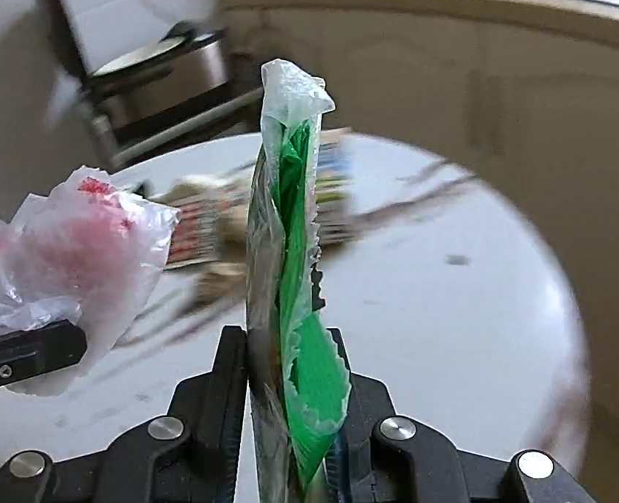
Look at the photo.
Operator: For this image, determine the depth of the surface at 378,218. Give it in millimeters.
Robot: 360 millimeters
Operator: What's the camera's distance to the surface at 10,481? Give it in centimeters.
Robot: 5.9 centimeters
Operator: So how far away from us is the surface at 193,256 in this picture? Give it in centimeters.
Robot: 36.2 centimeters
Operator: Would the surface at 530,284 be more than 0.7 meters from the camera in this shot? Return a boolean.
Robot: false
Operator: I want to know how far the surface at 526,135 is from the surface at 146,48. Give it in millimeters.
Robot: 937 millimeters
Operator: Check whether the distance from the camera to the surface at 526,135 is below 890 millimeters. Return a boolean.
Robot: true
